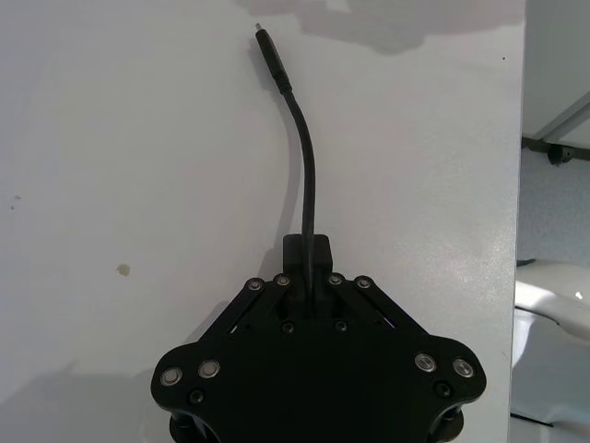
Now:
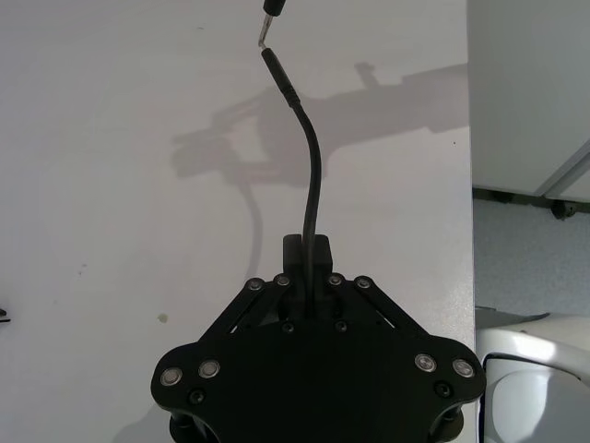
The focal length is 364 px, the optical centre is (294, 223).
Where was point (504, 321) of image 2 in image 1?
hidden
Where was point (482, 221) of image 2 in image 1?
hidden
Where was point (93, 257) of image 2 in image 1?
[31, 187]
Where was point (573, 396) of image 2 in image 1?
[552, 341]
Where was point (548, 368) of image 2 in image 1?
[531, 314]
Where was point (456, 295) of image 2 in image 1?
[490, 252]
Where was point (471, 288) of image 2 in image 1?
[508, 244]
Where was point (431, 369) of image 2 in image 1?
on the gripper
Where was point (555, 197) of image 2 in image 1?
[554, 142]
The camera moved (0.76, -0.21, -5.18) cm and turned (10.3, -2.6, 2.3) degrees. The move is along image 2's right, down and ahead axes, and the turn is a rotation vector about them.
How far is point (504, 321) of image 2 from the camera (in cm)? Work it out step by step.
Same point in image 1: hidden, so can't triangulate
Depth by eye ~ 80.4 cm
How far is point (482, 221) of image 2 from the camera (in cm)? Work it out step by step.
Same point in image 1: hidden, so can't triangulate
Depth by eye ~ 120.6 cm
